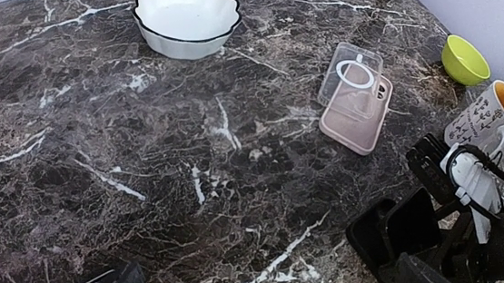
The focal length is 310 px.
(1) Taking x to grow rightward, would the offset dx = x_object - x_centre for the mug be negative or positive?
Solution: positive
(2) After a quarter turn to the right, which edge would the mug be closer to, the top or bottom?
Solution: bottom
